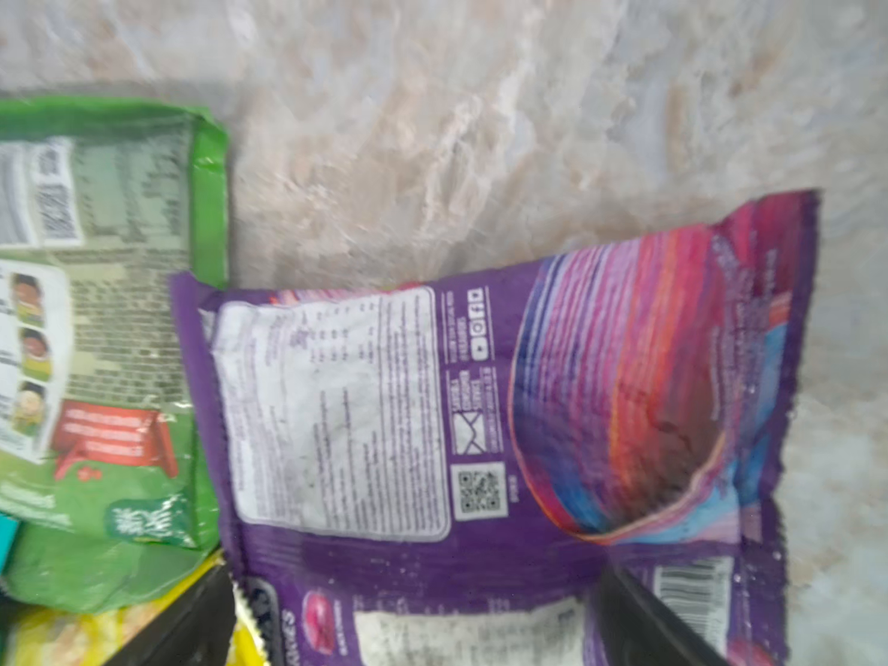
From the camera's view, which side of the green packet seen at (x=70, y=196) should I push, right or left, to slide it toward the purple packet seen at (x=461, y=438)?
Left.

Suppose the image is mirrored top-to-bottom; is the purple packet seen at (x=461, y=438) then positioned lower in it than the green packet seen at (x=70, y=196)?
No.

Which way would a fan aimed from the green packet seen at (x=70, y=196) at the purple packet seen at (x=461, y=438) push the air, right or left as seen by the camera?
Right.

